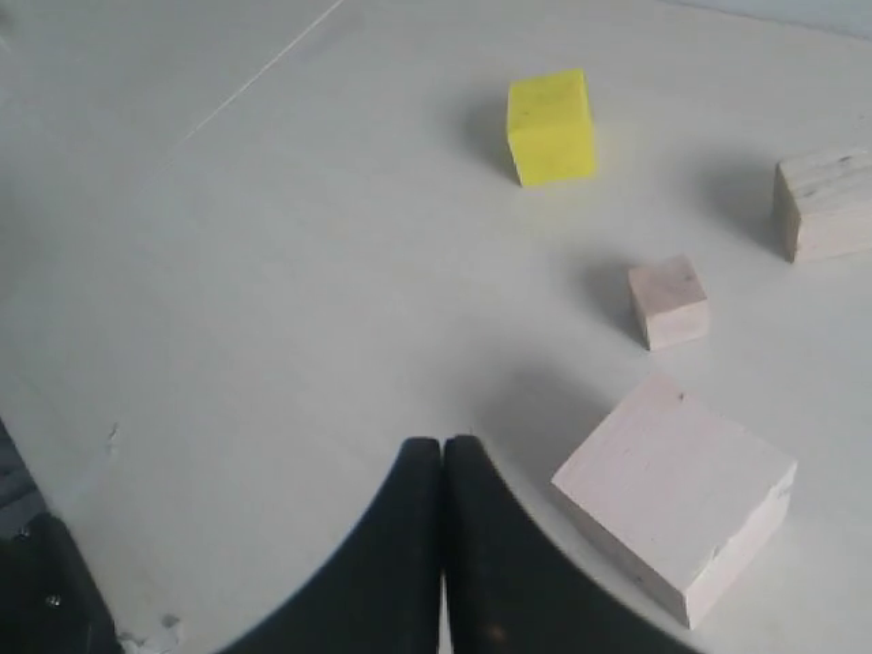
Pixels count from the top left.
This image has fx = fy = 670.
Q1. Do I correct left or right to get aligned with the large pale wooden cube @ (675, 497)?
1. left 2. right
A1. 2.

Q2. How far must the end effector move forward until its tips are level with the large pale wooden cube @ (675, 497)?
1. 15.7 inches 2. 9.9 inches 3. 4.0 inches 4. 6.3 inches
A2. 4.

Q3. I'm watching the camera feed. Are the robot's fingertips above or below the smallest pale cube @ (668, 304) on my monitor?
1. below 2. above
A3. 1.

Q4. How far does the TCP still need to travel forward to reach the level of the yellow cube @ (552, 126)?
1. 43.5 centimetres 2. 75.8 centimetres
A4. 1.

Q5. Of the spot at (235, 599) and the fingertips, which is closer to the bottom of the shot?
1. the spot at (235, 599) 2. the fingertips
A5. 1.

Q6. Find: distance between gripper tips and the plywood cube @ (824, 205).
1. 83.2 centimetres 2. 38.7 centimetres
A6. 2.

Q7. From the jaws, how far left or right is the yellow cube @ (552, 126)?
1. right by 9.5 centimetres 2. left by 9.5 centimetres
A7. 1.

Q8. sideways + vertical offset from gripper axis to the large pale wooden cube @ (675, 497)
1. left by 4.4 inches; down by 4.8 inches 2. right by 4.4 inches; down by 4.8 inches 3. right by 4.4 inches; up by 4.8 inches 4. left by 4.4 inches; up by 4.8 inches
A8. 2.

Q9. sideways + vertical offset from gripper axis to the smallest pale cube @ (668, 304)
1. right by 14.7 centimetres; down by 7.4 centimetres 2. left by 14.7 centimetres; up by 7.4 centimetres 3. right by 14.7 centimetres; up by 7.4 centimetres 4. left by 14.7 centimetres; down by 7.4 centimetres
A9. 1.

